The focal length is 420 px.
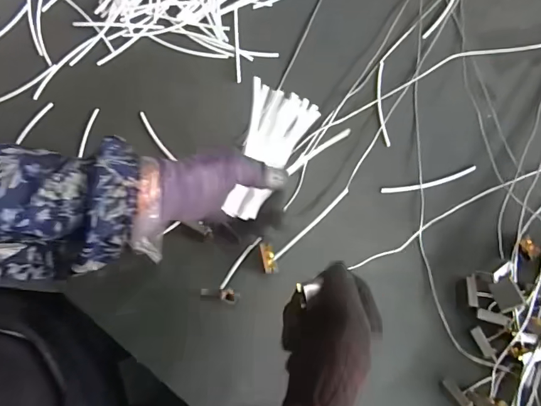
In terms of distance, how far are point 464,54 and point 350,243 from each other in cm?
30.4

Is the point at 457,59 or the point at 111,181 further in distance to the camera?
the point at 457,59

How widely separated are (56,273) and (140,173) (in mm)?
153

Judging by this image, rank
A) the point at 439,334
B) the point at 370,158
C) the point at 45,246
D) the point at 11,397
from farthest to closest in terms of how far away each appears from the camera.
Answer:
the point at 370,158 → the point at 439,334 → the point at 45,246 → the point at 11,397

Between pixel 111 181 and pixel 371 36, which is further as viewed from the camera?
pixel 371 36

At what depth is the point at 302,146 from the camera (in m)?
0.534

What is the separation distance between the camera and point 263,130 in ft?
1.396

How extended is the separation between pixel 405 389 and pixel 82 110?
529 millimetres

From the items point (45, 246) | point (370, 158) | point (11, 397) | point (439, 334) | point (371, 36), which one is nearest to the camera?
point (11, 397)

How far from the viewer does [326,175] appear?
1.771 ft

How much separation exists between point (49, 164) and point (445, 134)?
46.1 cm

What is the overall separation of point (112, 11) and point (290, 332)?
1.668 ft

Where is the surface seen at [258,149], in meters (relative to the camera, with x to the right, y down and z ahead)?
(-0.012, -0.055, 0.434)

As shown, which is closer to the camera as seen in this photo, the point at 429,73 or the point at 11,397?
the point at 11,397

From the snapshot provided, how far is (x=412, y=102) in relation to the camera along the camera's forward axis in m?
0.561

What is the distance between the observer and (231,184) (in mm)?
387

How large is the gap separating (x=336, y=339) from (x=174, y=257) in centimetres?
23.6

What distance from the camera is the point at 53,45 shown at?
1.941ft

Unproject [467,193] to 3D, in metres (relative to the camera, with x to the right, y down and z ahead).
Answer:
(0.242, -0.012, 0.519)

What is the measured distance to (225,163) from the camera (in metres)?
0.375

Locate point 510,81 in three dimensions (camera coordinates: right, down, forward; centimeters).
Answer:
(32.5, -16.4, 57.2)

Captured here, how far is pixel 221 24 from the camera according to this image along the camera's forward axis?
58.9 cm

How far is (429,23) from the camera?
1.966ft
